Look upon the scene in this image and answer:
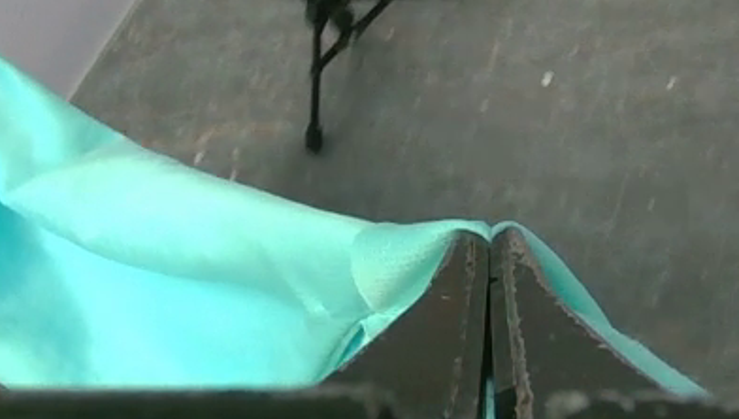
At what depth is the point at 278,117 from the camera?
2.427ft

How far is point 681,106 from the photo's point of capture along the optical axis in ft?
1.877

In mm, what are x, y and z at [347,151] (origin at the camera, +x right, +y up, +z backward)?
(-16, 49, -692)

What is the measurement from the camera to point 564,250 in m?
0.577

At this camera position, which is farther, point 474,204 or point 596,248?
point 474,204

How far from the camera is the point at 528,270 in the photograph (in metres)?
0.116

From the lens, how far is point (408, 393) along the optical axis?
0.078 meters

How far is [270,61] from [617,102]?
330 millimetres

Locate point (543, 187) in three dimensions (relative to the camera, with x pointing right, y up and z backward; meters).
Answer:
(0.131, 0.016, -0.601)

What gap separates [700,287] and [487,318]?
0.471 m

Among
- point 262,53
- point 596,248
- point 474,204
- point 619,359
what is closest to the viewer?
point 619,359

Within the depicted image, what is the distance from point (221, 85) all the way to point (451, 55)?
230mm

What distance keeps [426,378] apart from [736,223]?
19.91 inches

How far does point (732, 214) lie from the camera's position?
0.529m

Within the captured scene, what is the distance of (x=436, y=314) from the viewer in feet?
0.334

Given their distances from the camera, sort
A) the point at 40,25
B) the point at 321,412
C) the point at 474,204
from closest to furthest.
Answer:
the point at 321,412 → the point at 474,204 → the point at 40,25

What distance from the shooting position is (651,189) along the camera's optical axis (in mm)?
562

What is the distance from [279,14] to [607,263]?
0.406 meters

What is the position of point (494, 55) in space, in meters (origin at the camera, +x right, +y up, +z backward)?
(0.104, 0.127, -0.660)

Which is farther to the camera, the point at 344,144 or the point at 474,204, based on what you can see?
the point at 344,144

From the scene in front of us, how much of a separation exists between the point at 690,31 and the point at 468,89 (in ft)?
0.600

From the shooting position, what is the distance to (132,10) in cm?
87.9

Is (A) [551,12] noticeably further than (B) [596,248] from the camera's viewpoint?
Yes
